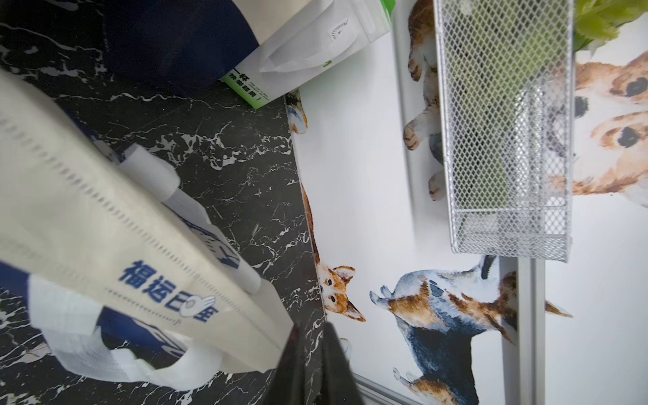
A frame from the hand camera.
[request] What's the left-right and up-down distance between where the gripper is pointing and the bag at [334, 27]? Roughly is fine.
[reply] 2 centimetres right / 15 centimetres up.
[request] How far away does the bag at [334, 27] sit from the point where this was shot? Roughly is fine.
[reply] Around 28 centimetres.
